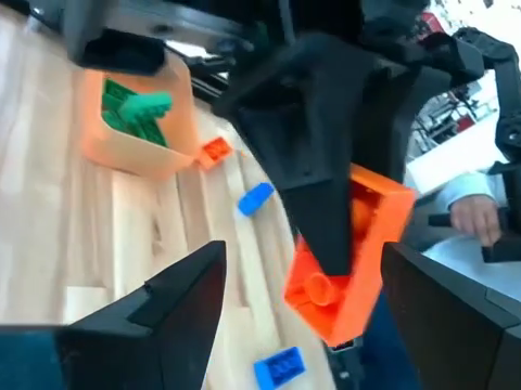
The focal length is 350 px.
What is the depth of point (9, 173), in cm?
33.2
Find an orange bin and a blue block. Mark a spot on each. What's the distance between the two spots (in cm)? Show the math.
Orange bin: pixel (122, 152), depth: about 39.5 cm
Blue block: pixel (281, 367), depth: about 43.1 cm
Difference across the image: about 31.7 cm
Depth difference = 43.1 - 39.5 = 3.6 cm
Total distance = sqrt(difference across the image^2 + depth difference^2) = sqrt(31.7^2 + 3.6^2) = 31.9 cm
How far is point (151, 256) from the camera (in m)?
0.399
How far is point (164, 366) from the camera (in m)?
0.061
